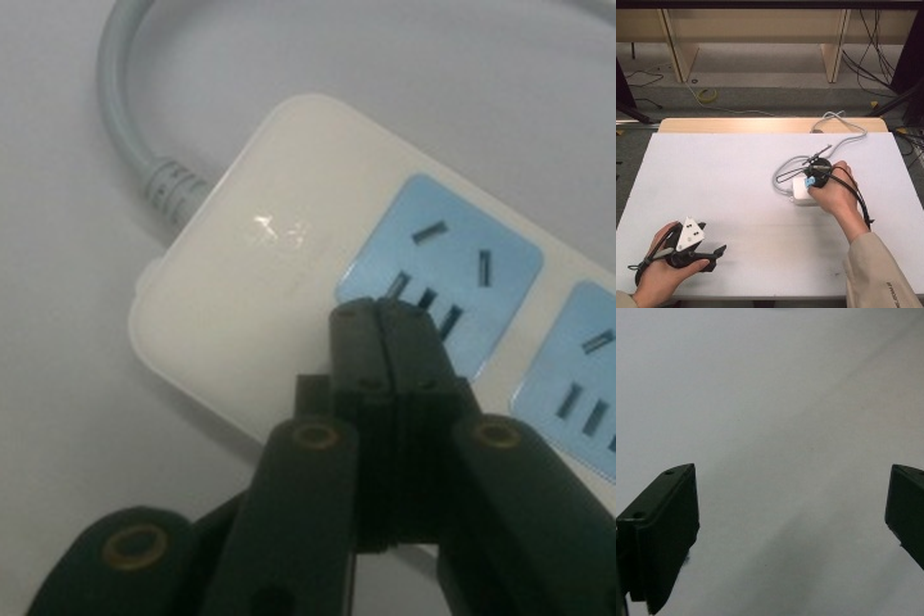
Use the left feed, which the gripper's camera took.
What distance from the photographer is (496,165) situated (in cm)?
15.3

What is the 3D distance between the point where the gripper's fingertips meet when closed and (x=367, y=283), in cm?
1.2

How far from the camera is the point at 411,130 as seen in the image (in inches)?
6.04

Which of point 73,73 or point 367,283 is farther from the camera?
point 73,73

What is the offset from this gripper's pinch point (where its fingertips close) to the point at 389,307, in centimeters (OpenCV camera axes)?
(0.4, -0.7, 0.1)

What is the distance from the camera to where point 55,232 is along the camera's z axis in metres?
0.14

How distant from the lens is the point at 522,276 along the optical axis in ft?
0.38

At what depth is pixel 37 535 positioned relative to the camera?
13.3cm

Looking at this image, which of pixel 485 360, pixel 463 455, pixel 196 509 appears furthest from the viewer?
pixel 196 509

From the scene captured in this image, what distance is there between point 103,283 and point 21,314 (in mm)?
21

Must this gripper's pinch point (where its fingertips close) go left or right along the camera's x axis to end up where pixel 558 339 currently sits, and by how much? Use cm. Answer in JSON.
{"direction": "right", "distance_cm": 4.0}

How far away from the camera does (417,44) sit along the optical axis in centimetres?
15.8

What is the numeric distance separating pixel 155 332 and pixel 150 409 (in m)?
0.03

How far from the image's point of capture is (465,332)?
114 mm

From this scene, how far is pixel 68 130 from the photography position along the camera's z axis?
14.9 centimetres

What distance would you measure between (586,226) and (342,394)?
0.359 feet

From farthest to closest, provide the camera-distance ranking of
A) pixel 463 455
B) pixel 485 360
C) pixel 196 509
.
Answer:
1. pixel 196 509
2. pixel 485 360
3. pixel 463 455

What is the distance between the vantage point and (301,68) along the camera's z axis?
15.5 cm

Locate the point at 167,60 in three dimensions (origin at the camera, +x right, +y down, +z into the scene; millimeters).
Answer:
(-38, -68, 154)

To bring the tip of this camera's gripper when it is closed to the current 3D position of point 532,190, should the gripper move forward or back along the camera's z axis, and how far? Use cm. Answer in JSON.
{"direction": "forward", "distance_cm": 4.0}

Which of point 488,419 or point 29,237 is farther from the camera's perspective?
point 29,237

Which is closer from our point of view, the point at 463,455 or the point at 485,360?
the point at 463,455

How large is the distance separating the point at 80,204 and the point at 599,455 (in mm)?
136

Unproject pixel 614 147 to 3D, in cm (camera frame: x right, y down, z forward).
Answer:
(8.7, -4.6, 15.5)

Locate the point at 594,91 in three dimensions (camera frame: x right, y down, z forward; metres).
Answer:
(0.083, -0.063, 0.158)

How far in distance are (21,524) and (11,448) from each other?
18 millimetres

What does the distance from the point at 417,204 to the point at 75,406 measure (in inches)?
3.72
